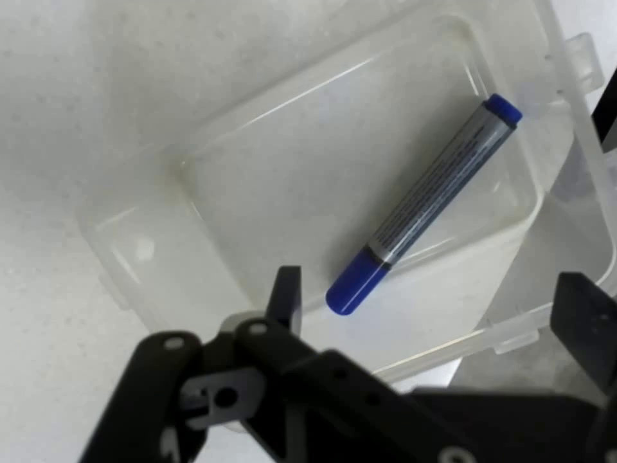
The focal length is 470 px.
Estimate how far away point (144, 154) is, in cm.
23.8
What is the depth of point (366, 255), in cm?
24.3
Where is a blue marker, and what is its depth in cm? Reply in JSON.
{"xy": [486, 130], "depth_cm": 20.6}
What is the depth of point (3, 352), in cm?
28.7
